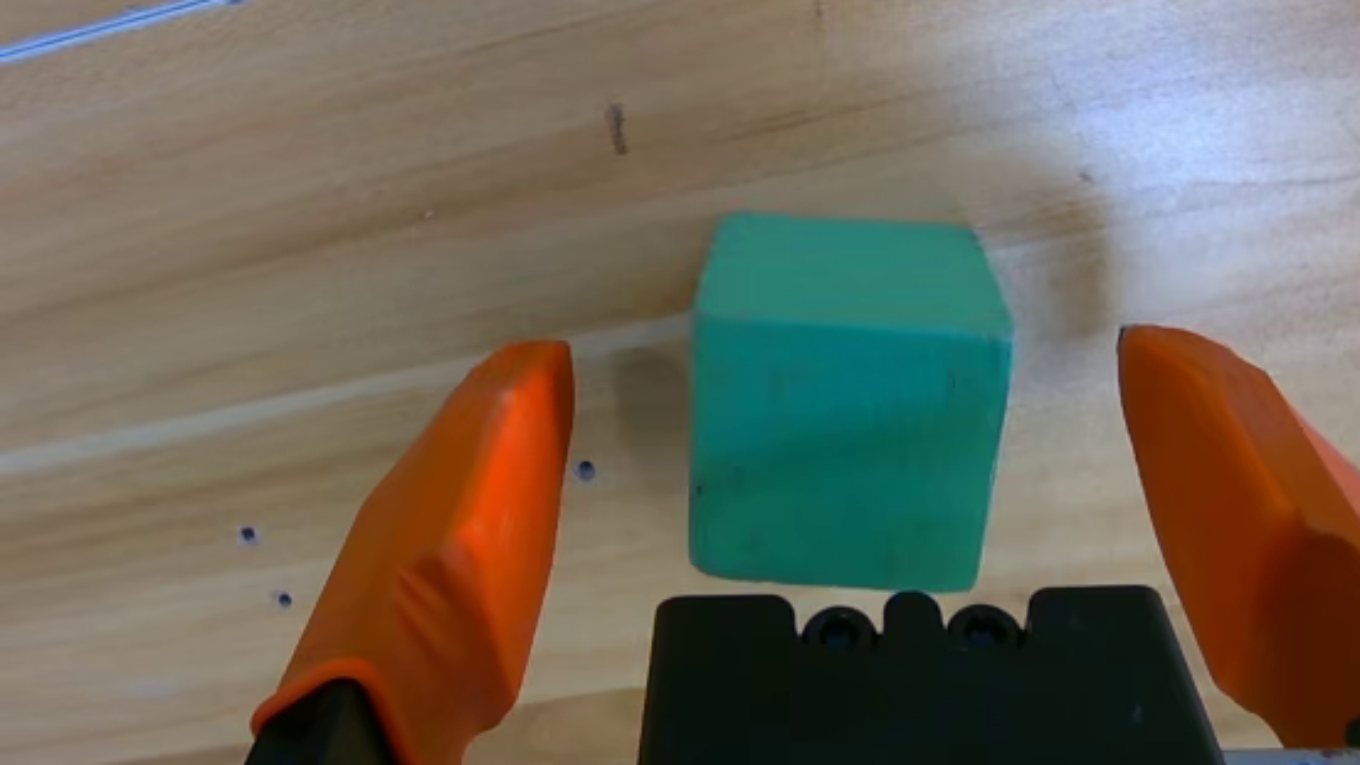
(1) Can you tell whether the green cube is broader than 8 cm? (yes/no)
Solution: No.
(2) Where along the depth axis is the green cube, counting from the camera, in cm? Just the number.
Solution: 12.2
